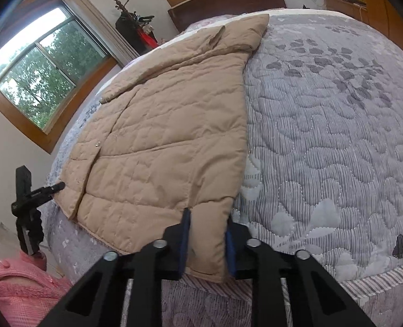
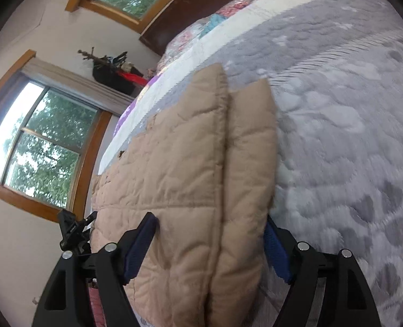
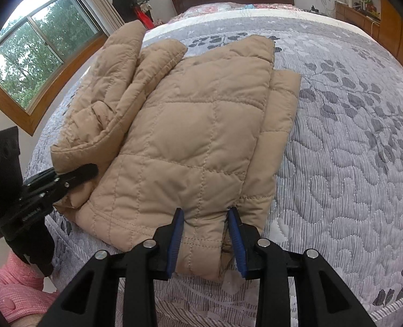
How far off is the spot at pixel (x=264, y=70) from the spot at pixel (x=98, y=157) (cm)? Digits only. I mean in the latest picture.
17.9

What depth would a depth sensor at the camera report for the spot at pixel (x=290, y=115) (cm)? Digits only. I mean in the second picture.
10.9

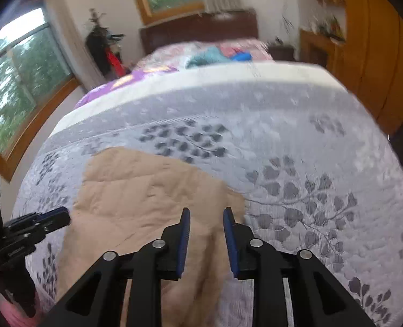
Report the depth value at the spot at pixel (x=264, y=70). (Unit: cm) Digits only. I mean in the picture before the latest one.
12.2

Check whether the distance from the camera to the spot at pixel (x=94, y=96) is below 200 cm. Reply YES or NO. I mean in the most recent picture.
YES

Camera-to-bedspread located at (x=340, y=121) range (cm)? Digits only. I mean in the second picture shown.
7.8

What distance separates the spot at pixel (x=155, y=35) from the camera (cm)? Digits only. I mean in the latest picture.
201.1

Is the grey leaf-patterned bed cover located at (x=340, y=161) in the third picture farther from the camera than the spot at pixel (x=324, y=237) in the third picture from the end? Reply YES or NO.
YES

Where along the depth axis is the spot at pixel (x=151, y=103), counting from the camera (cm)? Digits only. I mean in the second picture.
40.9

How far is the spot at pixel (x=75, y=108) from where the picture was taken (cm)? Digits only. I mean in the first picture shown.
134.7

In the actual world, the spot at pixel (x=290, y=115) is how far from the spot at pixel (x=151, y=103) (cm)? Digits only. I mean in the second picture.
38.0

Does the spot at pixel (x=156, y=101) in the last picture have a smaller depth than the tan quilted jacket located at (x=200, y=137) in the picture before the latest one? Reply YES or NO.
NO

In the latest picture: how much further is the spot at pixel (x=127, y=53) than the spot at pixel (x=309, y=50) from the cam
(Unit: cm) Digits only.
57.7

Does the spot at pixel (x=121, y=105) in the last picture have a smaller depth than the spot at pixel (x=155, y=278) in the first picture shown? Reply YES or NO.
NO

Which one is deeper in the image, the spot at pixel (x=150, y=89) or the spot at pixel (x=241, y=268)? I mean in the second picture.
spot at pixel (x=150, y=89)

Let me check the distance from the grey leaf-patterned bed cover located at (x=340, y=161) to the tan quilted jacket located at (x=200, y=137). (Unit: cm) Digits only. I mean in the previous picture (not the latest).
13.1

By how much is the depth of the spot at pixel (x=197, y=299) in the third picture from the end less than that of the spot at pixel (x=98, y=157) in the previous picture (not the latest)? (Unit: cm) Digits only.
6.9

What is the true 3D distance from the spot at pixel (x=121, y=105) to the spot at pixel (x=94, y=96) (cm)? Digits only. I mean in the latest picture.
77.0

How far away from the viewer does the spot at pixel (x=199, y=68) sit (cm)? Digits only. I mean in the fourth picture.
56.0

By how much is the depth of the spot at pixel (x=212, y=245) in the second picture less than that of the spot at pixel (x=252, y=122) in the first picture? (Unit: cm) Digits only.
6.5

